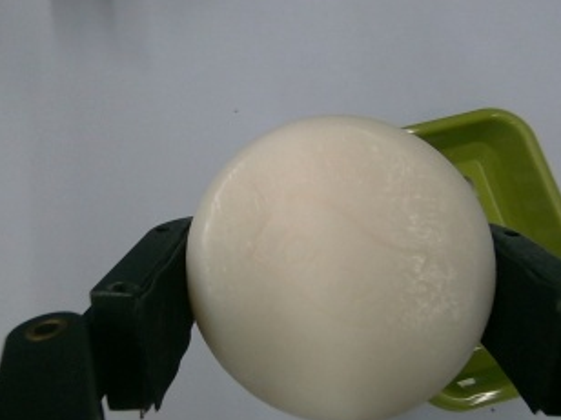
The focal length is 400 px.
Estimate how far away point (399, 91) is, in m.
0.240
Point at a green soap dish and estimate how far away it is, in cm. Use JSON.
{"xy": [483, 139], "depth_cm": 20.6}
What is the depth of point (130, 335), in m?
0.065
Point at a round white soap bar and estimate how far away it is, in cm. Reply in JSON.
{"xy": [341, 259], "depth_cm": 7.2}
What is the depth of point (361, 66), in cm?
24.6
